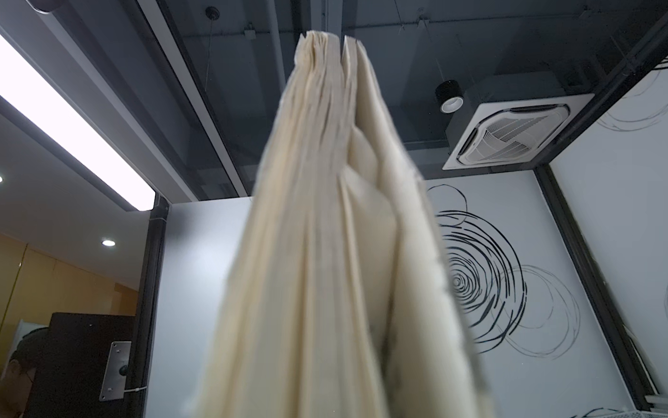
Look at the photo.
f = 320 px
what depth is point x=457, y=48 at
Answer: ~113.3 inches
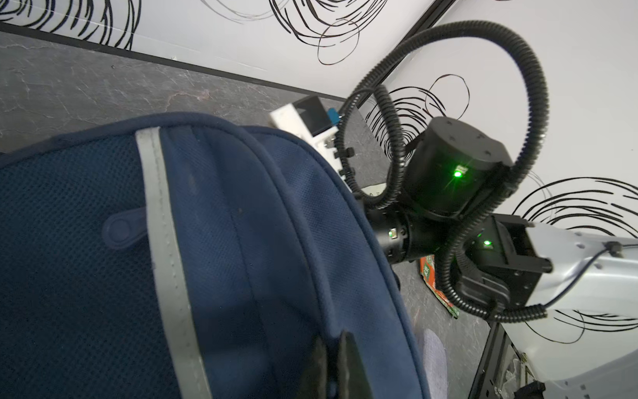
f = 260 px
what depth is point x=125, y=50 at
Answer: ~16.6 inches
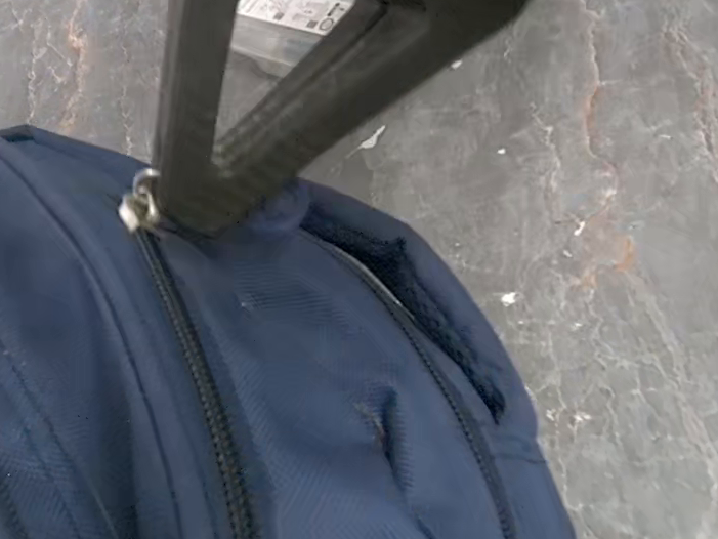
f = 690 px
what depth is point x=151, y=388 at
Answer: ~4.7 inches
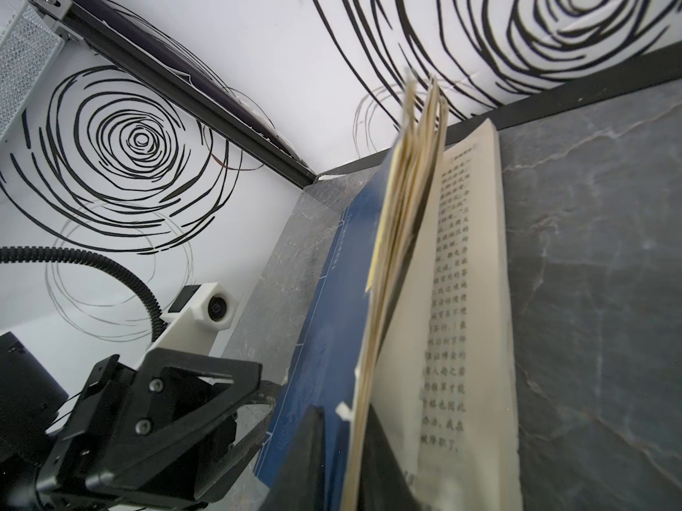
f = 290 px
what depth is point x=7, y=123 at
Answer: ~13.9 inches
